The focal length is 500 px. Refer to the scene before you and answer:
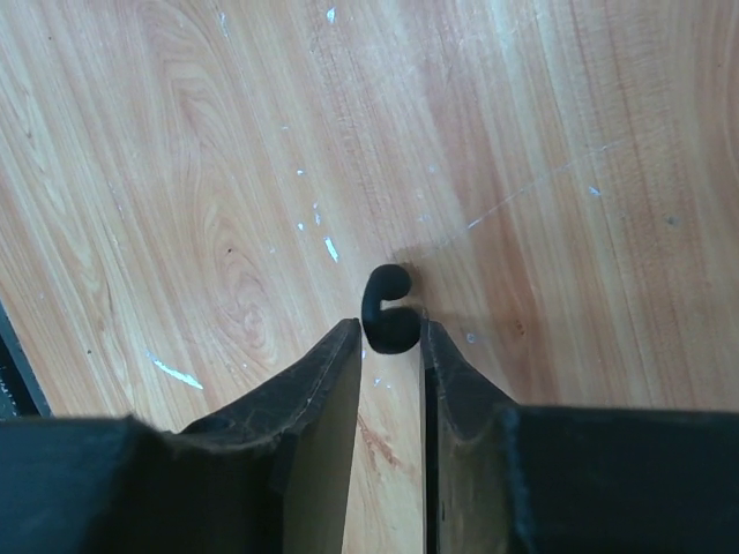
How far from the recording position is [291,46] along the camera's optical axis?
151 mm

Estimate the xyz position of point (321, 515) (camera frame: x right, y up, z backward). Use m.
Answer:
(-0.009, -0.045, -0.093)

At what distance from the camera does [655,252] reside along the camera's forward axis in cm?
12.1

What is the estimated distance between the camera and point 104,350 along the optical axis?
0.802 ft

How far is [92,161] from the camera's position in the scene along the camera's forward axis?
20.8cm

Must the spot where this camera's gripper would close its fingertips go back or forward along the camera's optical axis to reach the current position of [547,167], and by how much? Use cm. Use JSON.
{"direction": "back", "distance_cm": 2.2}

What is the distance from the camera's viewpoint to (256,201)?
17.5cm

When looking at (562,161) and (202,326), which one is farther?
(202,326)

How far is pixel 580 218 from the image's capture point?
12.7cm

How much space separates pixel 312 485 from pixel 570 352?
0.09 meters

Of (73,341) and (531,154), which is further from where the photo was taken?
(73,341)

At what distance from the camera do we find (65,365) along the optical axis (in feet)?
0.86

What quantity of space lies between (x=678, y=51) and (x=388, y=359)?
0.12 m

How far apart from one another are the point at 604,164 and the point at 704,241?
31 mm

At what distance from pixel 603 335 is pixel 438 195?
0.06m

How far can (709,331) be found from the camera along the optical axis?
0.394ft

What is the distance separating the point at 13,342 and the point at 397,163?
255 mm

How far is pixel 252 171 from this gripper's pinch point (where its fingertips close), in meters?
0.07

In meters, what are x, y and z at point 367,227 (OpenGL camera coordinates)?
(0.000, 0.016, -0.158)

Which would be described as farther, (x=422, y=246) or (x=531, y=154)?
(x=422, y=246)

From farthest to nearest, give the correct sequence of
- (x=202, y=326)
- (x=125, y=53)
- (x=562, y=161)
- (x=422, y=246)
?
(x=202, y=326), (x=125, y=53), (x=422, y=246), (x=562, y=161)

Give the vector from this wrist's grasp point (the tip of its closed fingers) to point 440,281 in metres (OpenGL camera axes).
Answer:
(0.017, 0.016, -0.002)

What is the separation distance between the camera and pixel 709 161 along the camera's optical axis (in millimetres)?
110

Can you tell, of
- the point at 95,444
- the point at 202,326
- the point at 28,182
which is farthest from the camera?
the point at 28,182

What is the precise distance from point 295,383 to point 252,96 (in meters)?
0.11

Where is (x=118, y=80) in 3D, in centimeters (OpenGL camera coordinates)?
(-9.2, 7.3, -18.8)

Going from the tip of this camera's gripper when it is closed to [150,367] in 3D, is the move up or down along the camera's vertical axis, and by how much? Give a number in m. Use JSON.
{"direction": "down", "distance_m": 0.024}
